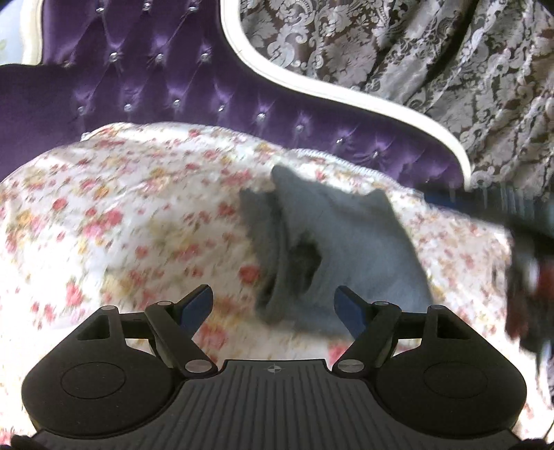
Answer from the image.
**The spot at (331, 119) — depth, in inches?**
20.3 inches.

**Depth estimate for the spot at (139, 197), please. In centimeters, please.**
27.3 centimeters.

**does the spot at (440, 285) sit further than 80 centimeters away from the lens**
No.

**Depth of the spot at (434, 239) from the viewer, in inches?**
16.8 inches.

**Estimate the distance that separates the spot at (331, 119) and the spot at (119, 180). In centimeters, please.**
43.5 centimeters.

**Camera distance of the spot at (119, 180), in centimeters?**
28.5 centimeters.

